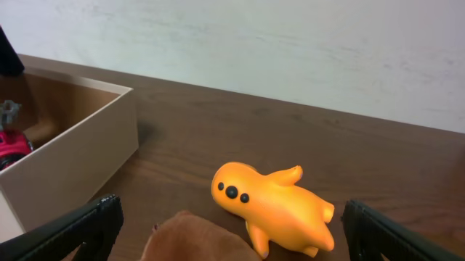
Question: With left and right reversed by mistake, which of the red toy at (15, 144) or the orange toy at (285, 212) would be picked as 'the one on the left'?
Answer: the orange toy

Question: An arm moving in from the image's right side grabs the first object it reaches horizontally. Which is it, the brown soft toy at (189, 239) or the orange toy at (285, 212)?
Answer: the orange toy

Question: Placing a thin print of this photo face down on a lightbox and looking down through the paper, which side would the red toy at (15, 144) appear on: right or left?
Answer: right

